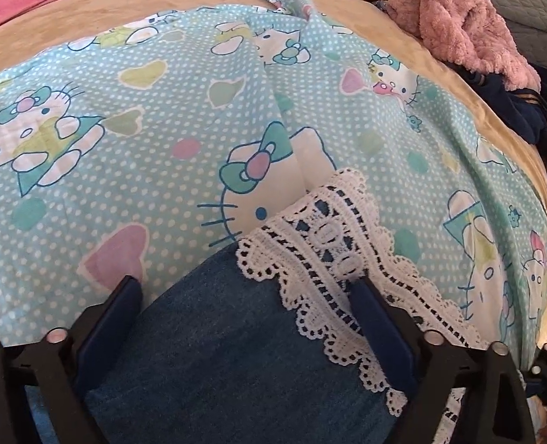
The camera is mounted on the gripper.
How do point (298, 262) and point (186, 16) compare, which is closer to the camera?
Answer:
I'd say point (298, 262).
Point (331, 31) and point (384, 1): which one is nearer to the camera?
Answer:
The nearer one is point (331, 31).
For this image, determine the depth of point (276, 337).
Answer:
It's about 9.2 centimeters away.
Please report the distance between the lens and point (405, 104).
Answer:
The depth is 24.0 centimeters.
